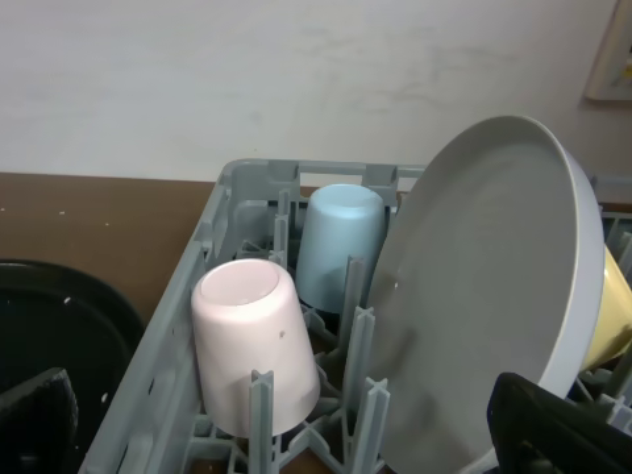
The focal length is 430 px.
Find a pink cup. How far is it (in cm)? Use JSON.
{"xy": [253, 341], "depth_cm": 22.2}
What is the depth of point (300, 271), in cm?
35.0
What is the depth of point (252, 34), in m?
0.539
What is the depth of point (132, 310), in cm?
35.3
